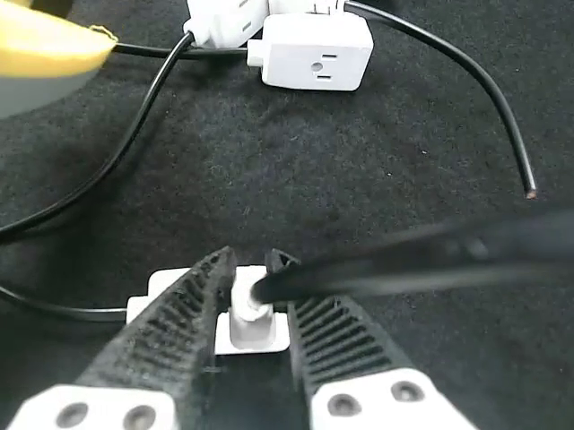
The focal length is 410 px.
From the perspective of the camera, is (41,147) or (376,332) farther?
(41,147)

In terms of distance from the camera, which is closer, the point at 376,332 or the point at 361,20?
the point at 376,332

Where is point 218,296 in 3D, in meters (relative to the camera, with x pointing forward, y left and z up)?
(0.110, 0.017, -0.024)

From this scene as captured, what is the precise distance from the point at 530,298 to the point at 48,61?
198mm

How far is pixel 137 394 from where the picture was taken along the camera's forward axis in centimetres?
7.5

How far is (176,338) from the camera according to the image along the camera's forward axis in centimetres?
9.2

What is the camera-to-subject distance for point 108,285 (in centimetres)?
15.7

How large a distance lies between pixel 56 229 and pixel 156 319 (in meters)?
0.09

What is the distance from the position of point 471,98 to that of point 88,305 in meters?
0.21

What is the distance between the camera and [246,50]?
19.1 cm

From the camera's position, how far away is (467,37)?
0.23 m

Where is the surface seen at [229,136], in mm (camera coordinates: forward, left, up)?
(189, 25, 34)

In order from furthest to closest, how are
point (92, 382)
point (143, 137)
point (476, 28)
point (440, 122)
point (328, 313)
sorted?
point (476, 28), point (440, 122), point (143, 137), point (328, 313), point (92, 382)

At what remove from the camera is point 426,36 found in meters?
0.18

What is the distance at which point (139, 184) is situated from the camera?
0.573 ft

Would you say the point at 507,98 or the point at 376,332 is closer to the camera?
the point at 376,332

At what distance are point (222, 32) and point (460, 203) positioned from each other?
5.34 inches

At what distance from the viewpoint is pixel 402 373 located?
0.08m

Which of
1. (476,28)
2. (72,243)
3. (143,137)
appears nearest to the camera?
(72,243)

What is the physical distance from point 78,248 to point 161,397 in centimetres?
10.6

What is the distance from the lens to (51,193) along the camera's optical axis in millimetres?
169

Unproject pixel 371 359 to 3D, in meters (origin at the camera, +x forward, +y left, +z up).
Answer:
(0.087, -0.019, -0.032)

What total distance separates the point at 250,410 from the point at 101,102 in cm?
14.7
